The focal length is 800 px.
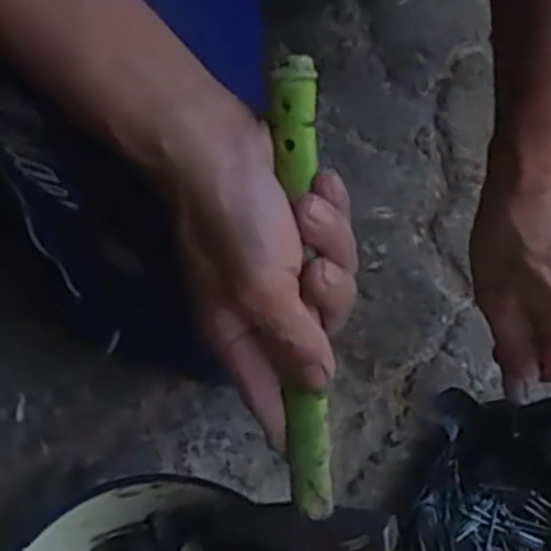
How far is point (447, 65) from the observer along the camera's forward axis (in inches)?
24.27

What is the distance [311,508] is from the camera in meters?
0.40

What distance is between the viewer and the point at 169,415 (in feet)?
1.84

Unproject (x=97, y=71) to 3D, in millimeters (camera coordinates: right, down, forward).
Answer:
(-72, -84, 355)

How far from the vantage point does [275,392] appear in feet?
1.28

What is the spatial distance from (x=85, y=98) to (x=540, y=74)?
0.673ft

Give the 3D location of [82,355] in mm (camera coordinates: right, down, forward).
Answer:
(-128, 56, 577)

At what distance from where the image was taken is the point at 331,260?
0.37m

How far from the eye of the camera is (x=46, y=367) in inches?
22.86

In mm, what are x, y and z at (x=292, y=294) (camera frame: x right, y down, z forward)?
(8, 9, 353)

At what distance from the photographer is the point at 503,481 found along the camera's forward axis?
500 millimetres

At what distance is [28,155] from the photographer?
1.399 ft

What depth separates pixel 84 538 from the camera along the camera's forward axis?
49.1 centimetres

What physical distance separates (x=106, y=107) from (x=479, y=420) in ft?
1.00

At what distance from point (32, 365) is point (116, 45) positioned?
28.8 centimetres
